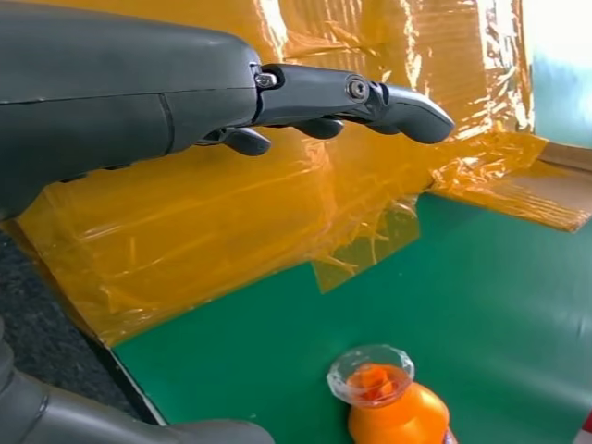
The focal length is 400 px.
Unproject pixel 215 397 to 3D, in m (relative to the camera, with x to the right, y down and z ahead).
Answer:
(-0.047, 0.103, 0.238)

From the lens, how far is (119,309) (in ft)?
0.67

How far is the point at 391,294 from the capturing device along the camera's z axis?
0.30 m

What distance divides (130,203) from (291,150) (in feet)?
0.31

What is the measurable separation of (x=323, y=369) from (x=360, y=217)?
0.11 meters

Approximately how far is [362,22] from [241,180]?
0.14 metres

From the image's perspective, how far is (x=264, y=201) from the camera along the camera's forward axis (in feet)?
0.77

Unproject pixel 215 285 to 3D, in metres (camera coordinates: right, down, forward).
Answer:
(-0.044, 0.035, 0.227)

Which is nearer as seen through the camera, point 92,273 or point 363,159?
point 92,273

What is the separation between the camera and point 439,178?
29.5cm

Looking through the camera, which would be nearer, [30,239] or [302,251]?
[30,239]

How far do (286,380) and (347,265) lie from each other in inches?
3.35

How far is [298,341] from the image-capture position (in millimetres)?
263

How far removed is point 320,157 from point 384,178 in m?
0.06

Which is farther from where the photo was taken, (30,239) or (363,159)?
(363,159)

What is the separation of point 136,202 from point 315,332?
0.464 feet

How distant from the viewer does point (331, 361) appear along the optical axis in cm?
27.8

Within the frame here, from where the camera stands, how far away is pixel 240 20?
223 mm

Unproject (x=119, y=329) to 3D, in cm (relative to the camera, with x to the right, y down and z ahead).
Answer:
(-8.8, 5.4, 20.5)

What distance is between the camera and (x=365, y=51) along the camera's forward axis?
0.884 feet

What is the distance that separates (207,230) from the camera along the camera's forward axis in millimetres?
220
